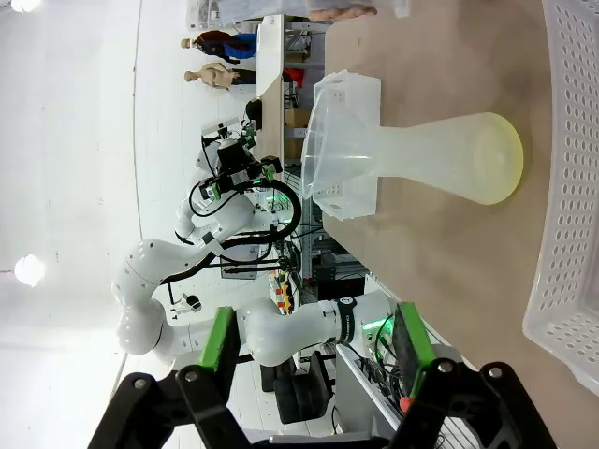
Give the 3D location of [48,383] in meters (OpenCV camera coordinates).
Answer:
(-2.771, 1.684, 2.685)

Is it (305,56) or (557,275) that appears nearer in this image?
(557,275)

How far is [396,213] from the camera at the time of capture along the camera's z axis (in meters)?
0.581

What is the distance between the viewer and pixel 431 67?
43.4 cm

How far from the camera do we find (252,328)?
80.0 centimetres

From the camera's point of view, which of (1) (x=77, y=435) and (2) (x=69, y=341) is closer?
(1) (x=77, y=435)

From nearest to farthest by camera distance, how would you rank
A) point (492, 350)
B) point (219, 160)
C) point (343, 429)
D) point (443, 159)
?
point (443, 159) < point (492, 350) < point (219, 160) < point (343, 429)

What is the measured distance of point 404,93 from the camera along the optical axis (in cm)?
51.8

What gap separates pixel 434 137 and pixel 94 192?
4732 mm

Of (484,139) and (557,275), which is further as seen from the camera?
(484,139)

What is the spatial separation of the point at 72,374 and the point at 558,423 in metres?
4.149

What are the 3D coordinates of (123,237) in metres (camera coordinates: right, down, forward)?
(-2.483, 0.101, 4.273)

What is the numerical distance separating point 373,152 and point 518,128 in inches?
6.85

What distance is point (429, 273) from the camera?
493 millimetres

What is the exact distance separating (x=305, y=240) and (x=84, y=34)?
4.221m

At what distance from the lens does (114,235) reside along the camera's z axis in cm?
422.4

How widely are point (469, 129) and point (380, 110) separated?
1.105ft

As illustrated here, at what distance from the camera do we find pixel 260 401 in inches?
117.63

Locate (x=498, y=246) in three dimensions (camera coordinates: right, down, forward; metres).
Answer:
(0.228, 0.019, 0.349)

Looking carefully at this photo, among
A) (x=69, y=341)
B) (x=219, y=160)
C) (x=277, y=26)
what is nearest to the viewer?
(x=219, y=160)

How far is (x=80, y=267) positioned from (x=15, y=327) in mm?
1393

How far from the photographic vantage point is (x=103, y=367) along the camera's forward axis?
3.159 m

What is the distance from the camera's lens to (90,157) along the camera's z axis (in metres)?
3.848
